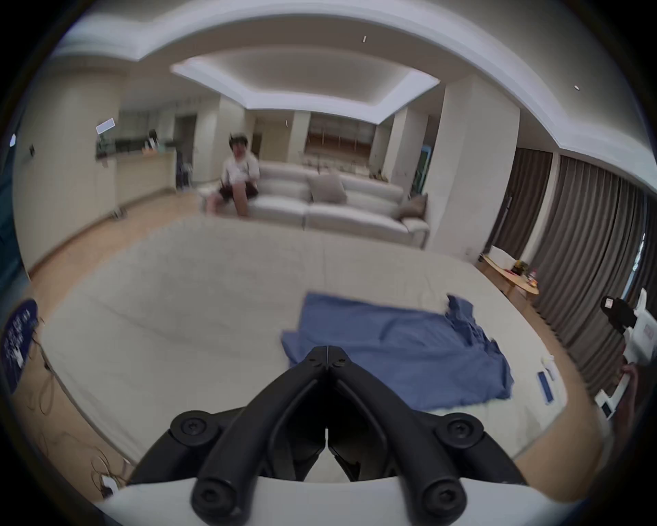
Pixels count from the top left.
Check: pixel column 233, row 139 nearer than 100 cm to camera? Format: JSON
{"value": false}
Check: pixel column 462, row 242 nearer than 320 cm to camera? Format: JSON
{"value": true}
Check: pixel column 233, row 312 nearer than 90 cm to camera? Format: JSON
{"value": true}
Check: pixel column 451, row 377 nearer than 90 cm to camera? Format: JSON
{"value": true}
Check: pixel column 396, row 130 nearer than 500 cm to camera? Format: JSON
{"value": true}
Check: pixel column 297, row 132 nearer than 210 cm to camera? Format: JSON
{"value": false}
